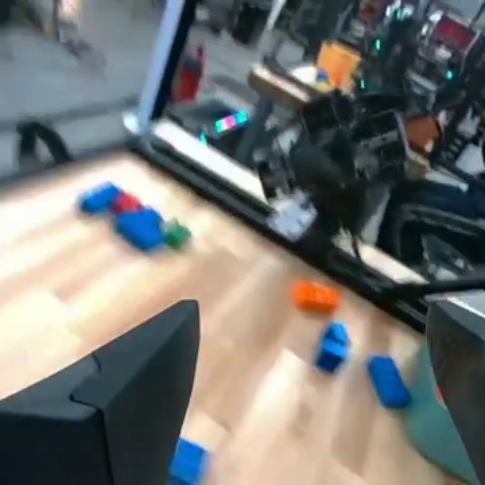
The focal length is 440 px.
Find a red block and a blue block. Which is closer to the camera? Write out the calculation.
Red block: pixel (127, 204), depth ≈ 60.4 cm
Blue block: pixel (392, 392), depth ≈ 53.8 cm
Comparison: 53.8 < 60.4
Closer to the camera: blue block
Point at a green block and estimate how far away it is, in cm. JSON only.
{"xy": [177, 235], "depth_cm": 59.4}
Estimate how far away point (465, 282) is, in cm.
63.1
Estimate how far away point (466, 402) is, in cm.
8.8
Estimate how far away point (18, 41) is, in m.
3.07
